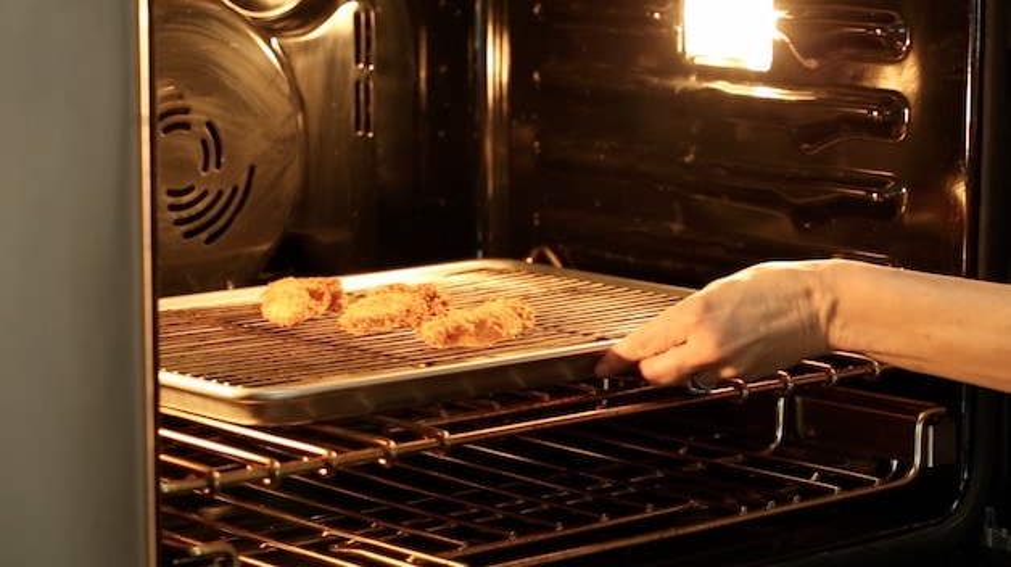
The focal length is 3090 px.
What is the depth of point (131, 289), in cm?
176.3
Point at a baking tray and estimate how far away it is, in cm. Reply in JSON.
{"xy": [395, 361], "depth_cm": 219.0}
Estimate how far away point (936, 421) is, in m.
2.329
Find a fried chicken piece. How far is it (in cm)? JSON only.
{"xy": [478, 324], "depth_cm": 224.5}
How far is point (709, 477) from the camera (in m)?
2.426
